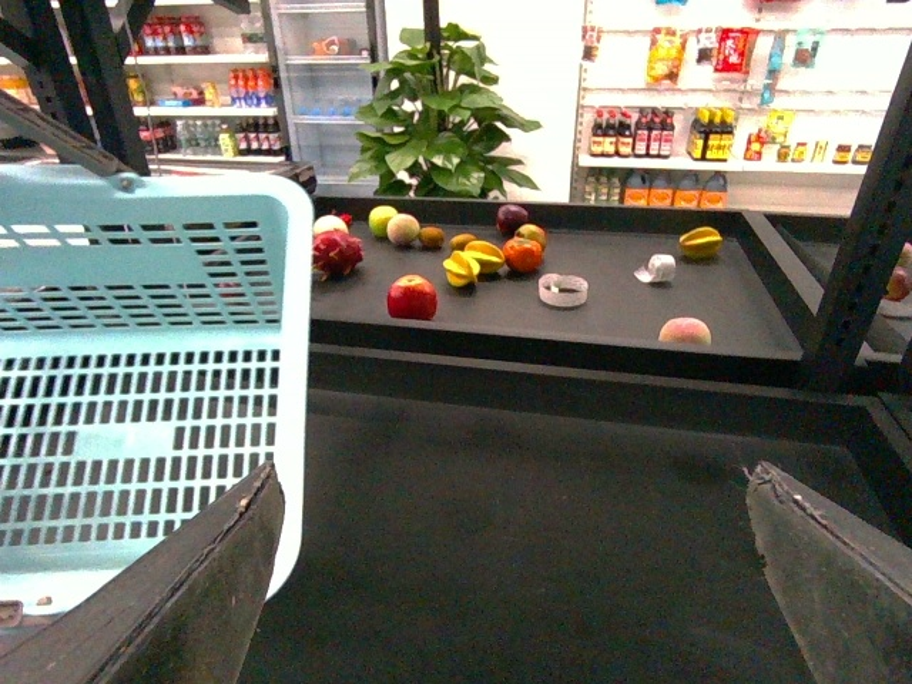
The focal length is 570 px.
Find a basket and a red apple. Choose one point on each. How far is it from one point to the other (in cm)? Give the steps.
Basket: pixel (157, 292), depth ~ 50.8 cm
Red apple: pixel (409, 298), depth ~ 104.9 cm
Gap across the image ~ 18.7 cm
Depth gap = 104.9 - 50.8 = 54.1 cm
Distance = sqrt(gap across the image**2 + depth gap**2) = sqrt(18.7**2 + 54.1**2) = 57.2 cm
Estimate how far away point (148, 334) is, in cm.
55.7
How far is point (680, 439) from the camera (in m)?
0.763
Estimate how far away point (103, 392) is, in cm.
52.7
